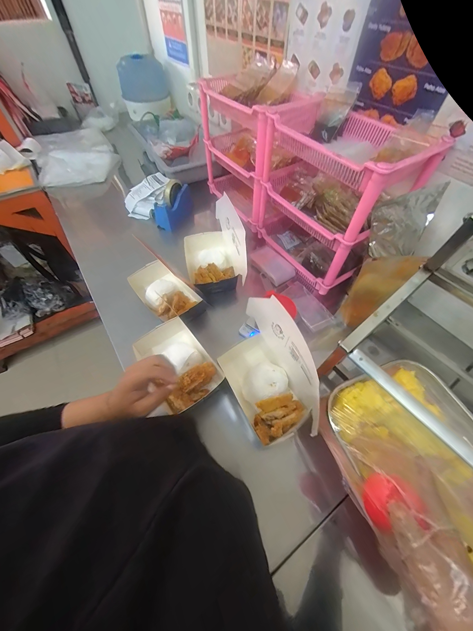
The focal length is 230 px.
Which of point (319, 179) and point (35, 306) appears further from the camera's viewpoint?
point (35, 306)

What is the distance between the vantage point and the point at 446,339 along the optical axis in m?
0.579

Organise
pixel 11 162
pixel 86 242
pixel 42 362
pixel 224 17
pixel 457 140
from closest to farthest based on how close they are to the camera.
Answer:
pixel 457 140 < pixel 224 17 < pixel 11 162 < pixel 86 242 < pixel 42 362

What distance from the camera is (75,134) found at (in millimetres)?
1148

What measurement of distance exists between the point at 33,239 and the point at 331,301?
1.748 metres

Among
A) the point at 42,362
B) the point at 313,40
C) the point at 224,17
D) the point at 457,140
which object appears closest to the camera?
the point at 457,140

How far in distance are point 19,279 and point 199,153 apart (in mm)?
1302

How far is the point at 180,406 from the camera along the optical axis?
0.437m

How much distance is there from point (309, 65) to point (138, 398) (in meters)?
0.828

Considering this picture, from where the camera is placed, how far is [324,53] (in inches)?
20.73

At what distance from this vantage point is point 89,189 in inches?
38.66

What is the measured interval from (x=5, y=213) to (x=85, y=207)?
28.3cm

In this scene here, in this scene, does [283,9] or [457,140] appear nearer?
[457,140]

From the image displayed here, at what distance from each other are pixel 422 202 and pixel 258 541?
24.89 inches

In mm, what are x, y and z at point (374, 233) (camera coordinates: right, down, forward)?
(275, -163, 458)

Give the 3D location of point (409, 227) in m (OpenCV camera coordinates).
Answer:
(0.348, -0.176, 0.462)

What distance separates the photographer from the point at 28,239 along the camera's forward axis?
140.8 cm

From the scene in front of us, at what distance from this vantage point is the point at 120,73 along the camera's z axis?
3.467 ft

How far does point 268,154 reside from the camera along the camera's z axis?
0.553 m

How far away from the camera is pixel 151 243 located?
33.04 inches

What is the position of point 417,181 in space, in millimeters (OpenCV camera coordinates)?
(364, -270, 462)

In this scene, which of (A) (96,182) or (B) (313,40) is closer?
(B) (313,40)

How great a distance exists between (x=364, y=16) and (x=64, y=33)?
1400 millimetres
